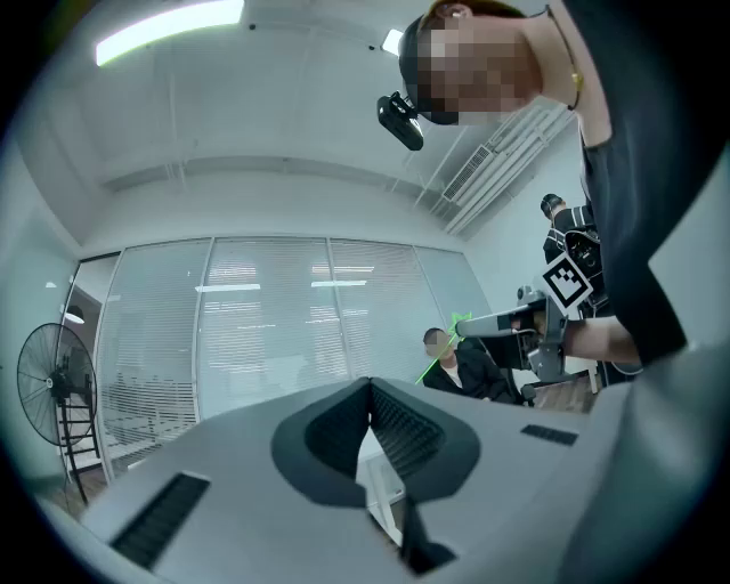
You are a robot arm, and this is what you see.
Is the distance from the camera to point (283, 222) smaller than the distance from the camera to point (465, 226)? True or false?
True
Not the pixel distance, the real one: how far is point (407, 346) from point (469, 216)? Write numbers in words.
Two hundred thirty centimetres
Estimate how far from the lens point (510, 235) is. Write numbers in words.
Two hundred seven centimetres
hey which is further back, point (262, 293) or point (469, 216)
Point (469, 216)
